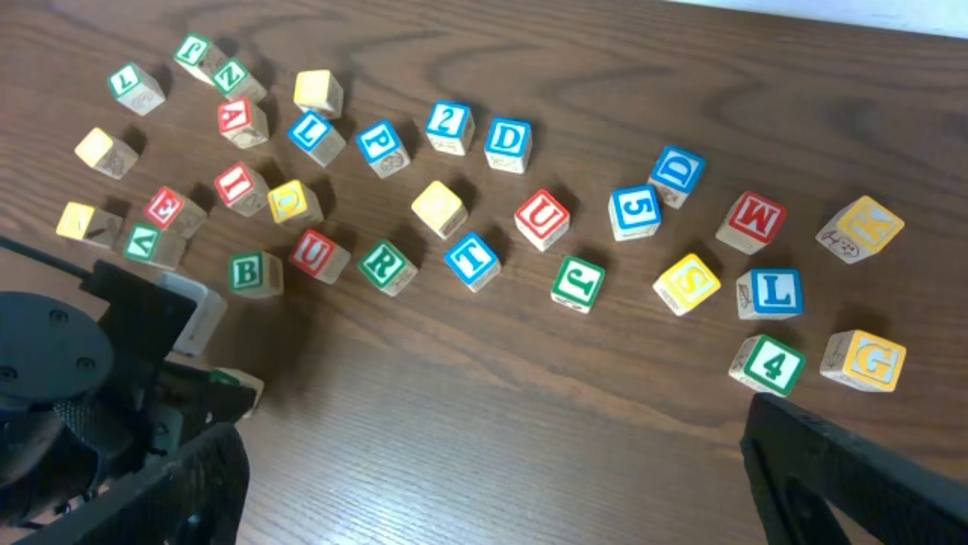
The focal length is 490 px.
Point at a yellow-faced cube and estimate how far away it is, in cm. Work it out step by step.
Position in the image: (687, 282)
Edges: (672, 266), (700, 302)
Span in pixels = √((700 - 672)² + (302 - 266)²) = 46 px
Actual span ≈ 3.0 cm
Distance from the camera = focal length · actual span / span in pixels = 490 · 3.0 / 46 = 32.0 cm
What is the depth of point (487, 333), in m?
0.378
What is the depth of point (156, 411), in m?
0.277
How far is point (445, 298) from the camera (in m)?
0.390
